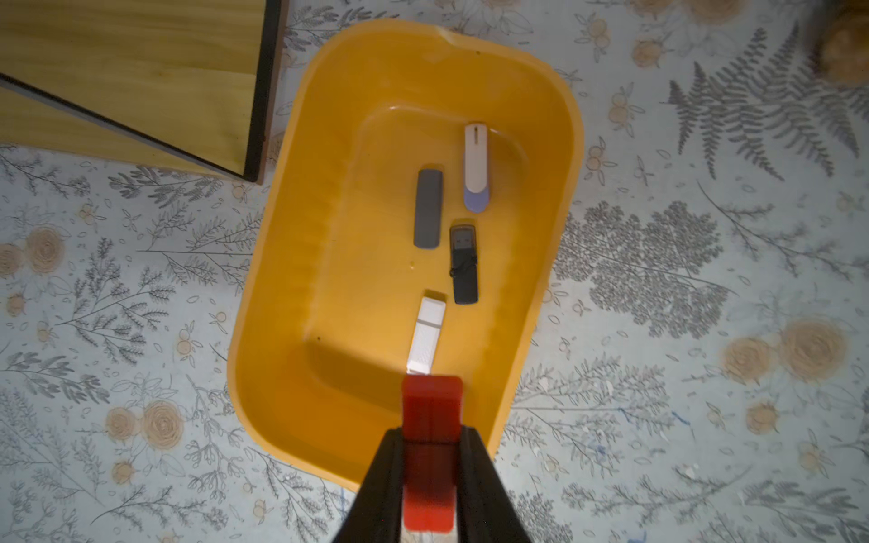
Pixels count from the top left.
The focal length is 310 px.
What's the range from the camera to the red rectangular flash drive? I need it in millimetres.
83 mm.

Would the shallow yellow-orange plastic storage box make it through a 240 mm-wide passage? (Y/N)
Y.

